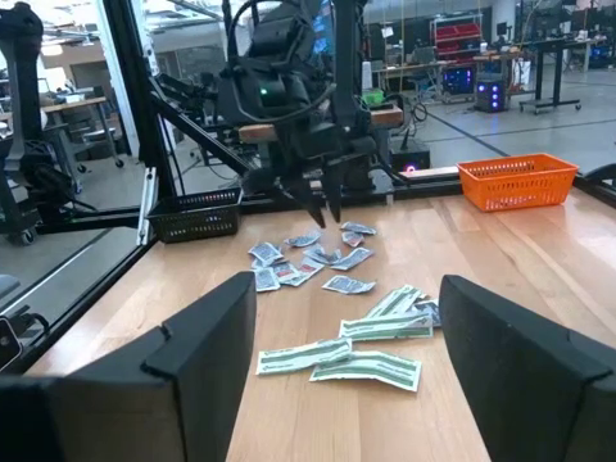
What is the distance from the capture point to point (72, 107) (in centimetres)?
354.4

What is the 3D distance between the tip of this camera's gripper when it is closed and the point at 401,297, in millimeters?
341

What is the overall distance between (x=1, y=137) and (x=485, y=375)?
135.46 inches

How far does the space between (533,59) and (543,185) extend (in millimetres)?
4460

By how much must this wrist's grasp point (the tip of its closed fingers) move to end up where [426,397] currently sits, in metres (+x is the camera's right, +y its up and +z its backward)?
(0.079, -0.107, -0.204)

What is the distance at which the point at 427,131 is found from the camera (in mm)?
3944

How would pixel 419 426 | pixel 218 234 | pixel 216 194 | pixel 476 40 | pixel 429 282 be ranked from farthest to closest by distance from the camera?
pixel 476 40 > pixel 216 194 > pixel 218 234 > pixel 429 282 > pixel 419 426

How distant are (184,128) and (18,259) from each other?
2.41 meters

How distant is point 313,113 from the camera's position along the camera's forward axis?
0.51 m

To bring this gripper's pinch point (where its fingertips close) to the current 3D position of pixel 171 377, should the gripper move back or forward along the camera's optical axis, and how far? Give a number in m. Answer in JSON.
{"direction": "back", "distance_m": 0.051}

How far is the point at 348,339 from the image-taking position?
1.221 ft

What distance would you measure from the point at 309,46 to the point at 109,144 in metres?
3.90

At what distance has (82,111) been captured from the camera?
12.372ft

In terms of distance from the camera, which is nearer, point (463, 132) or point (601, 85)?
point (463, 132)

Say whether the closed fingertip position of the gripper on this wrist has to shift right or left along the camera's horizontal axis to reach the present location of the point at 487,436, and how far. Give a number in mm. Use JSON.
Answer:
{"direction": "right", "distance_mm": 26}

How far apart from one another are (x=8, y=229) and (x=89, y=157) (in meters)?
1.55

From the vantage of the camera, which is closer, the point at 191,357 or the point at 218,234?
the point at 191,357

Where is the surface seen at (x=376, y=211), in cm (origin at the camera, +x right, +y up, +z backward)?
(11.7, 3.4, -71.4)

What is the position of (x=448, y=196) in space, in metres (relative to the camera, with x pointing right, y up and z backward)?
(0.249, 0.060, -0.739)

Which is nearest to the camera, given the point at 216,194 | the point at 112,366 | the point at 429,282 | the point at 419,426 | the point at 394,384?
the point at 112,366

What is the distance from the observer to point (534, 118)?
13.129 feet

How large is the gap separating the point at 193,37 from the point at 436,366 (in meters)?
4.78

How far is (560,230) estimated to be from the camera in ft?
1.81

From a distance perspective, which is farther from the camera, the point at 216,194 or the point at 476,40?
the point at 476,40

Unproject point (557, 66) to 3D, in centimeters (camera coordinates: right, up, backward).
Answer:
(249.7, 164.8, -412.3)

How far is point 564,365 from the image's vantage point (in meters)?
0.06

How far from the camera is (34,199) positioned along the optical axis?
768 mm
